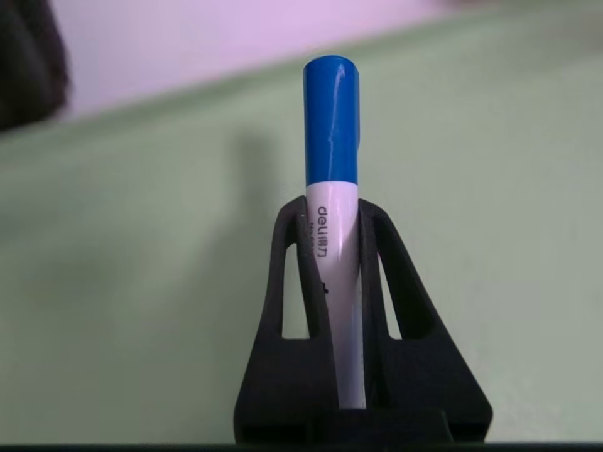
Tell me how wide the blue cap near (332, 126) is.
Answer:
1.6 centimeters
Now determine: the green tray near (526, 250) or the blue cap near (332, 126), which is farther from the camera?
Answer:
the green tray
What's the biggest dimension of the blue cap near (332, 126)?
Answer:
3.7 centimeters
